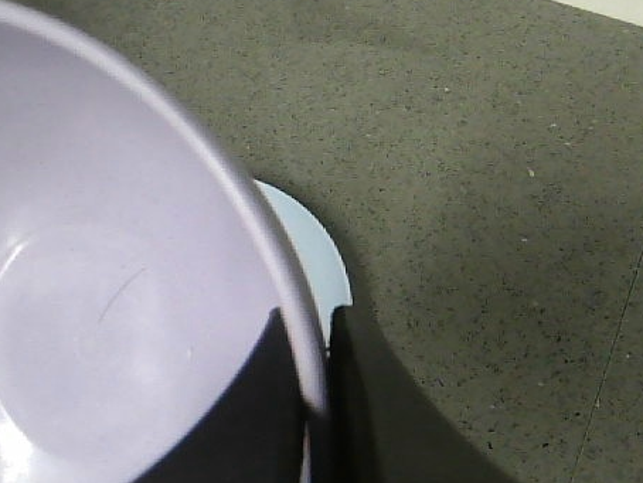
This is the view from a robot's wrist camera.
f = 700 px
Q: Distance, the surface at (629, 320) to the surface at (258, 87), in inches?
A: 13.3 inches
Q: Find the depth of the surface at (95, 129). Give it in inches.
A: 5.7 inches
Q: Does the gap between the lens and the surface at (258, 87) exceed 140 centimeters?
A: no
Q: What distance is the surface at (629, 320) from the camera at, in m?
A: 0.468 meters
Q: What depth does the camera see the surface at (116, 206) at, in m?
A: 0.154 meters
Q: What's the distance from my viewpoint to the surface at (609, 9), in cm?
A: 59.7 centimeters
